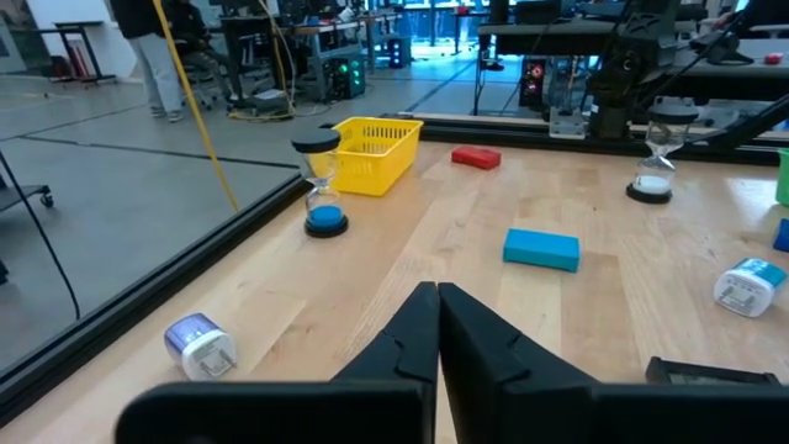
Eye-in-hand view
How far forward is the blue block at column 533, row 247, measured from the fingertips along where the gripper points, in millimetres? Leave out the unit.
221
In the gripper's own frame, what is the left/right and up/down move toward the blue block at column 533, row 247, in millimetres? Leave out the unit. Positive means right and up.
[106, -79]
